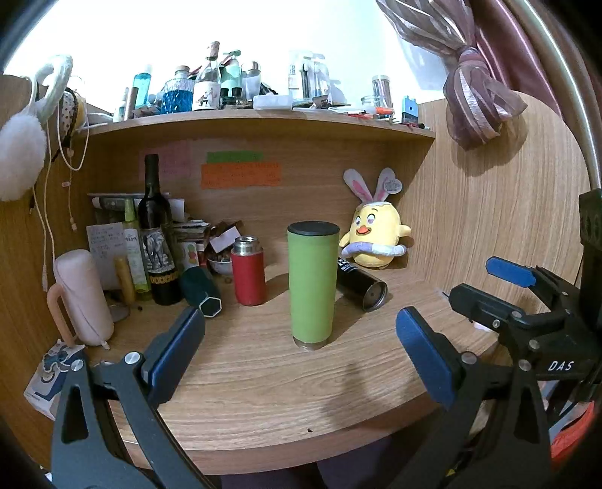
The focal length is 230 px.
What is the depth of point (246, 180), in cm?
56.3
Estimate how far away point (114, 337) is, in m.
0.276
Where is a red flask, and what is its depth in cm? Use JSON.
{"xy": [247, 277], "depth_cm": 40.4}
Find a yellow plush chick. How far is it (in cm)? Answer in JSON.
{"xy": [374, 235], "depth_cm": 54.8}
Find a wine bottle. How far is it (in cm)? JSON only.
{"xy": [156, 241], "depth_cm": 35.9}
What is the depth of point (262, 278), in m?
0.428
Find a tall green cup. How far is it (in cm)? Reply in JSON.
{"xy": [312, 284], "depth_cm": 28.2}
